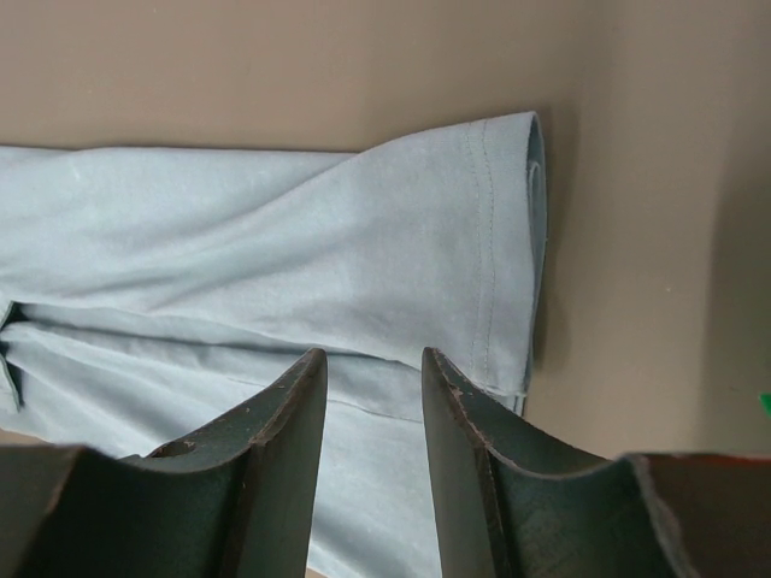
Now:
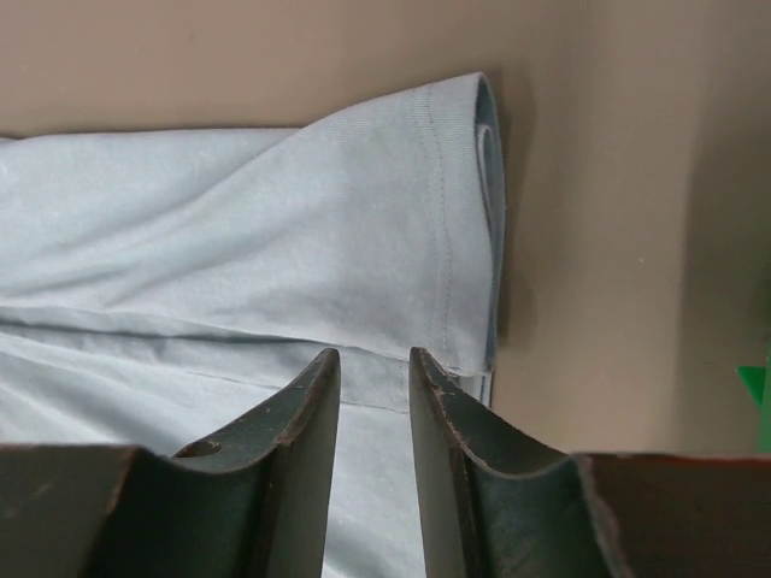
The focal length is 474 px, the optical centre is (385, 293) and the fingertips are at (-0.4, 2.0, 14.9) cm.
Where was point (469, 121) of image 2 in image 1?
[521, 154]
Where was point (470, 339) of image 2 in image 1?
[510, 360]
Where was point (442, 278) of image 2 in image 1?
[485, 300]
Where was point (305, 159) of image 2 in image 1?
[361, 182]
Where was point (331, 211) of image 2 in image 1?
[381, 230]
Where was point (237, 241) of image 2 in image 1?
[287, 254]
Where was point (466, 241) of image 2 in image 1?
[510, 266]
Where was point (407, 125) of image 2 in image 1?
[462, 155]
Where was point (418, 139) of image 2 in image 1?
[471, 168]
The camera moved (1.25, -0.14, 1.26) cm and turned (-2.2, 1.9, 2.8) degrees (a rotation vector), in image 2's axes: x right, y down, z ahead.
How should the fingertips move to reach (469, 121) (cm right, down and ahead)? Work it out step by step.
In image 1: (521, 154)
Lens distortion: small
Corrected for the turn = (521, 154) rotated by (2.2, -1.9, -2.8) degrees = (498, 129)
Parallax in x = 498 - 469 = 29 px
Pixels from centre = 498 - 385 = 113 px
Depth = (focal length × move right - pixels from centre × move ahead) / parallax = (474 × 1.25 - 113 × 1.26) / 29 = (592.5 - 142.38) / 29 = 450.12 / 29 = 15.5 cm
Right of the camera = (x - centre x) × depth / focal length = (469 - 385) × 15.5 / 474 = 2.7 cm
Down from the camera = (y - centre y) × depth / focal length = (121 - 293) × 15.5 / 474 = -5.6 cm
From the fingertips = (right, down, depth) - fingertips = (2.7, -5.6, 15.5) - (-0.4, 2.0, 14.9) = (3.1, -7.6, 0.6) cm
Between the fingers? no
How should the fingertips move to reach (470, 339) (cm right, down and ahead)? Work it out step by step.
In image 1: (510, 360)
Lens distortion: small
Corrected for the turn = (510, 360) rotated by (2.2, -1.9, -2.8) degrees = (495, 335)
Parallax in x = 495 - 470 = 25 px
Pixels from centre = 495 - 385 = 110 px
Depth = (focal length × move right - pixels from centre × move ahead) / parallax = (474 × 1.25 - 110 × 1.26) / 25 = (592.5 - 138.6) / 25 = 453.9 / 25 = 18.2 cm
Right of the camera = (x - centre x) × depth / focal length = (470 - 385) × 18.2 / 474 = 3.3 cm
Down from the camera = (y - centre y) × depth / focal length = (339 - 293) × 18.2 / 474 = 1.8 cm
From the fingertips = (right, down, depth) - fingertips = (3.3, 1.8, 18.2) - (-0.4, 2.0, 14.9) = (3.7, -0.2, 3.3) cm
Between the fingers? no
